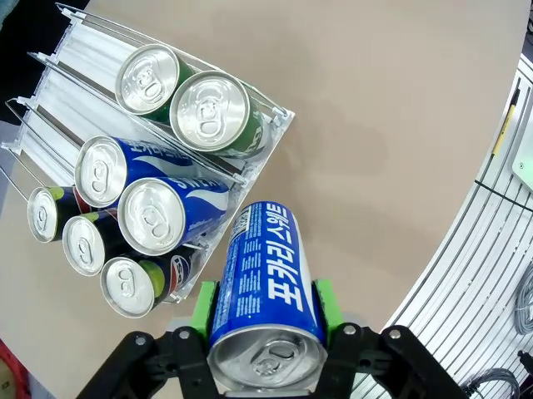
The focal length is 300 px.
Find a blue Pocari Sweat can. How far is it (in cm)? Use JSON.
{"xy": [163, 211], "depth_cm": 18.9}
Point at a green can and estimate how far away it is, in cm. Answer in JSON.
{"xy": [152, 72], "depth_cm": 18.2}
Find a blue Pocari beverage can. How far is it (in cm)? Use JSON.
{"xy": [110, 162], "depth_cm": 19.1}
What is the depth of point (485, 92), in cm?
28.0
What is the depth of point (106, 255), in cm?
21.7
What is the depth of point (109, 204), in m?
0.193
